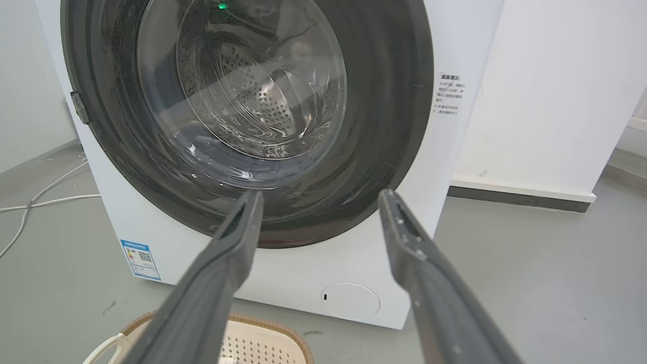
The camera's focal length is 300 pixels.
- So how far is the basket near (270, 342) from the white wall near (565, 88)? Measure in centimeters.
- I get 100.6 cm.
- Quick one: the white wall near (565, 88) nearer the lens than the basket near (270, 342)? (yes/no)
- No
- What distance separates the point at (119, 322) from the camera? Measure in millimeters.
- Roughly 613 mm.
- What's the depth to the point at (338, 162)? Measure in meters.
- 0.417 m from the camera.
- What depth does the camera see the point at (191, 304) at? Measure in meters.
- Maybe 0.072 m.
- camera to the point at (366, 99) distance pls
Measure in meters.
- The point at (366, 99) sits about 0.365 m away.
